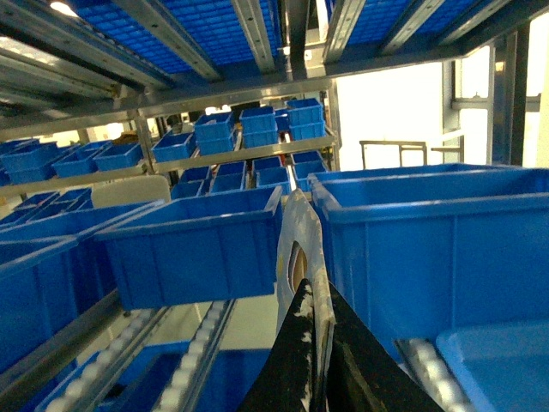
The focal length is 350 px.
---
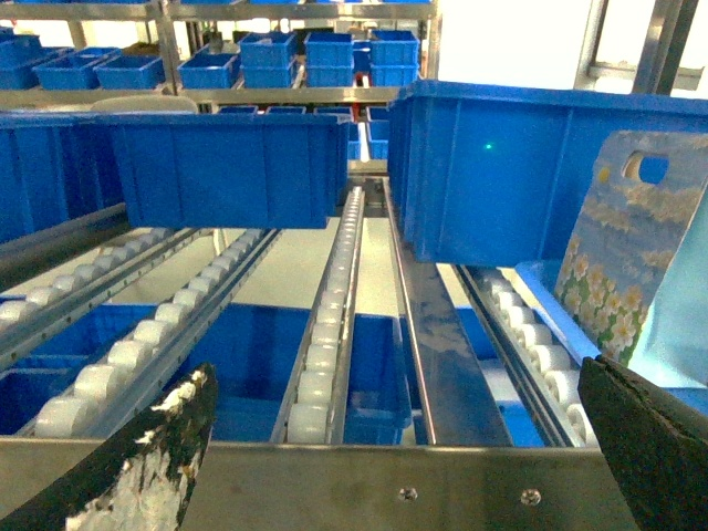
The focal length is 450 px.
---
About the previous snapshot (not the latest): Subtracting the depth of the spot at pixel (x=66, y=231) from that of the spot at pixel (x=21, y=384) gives -507 millimetres.
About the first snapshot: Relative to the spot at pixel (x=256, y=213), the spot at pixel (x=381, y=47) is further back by 190 millimetres.
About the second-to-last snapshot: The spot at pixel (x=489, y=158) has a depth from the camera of 1016 millimetres.
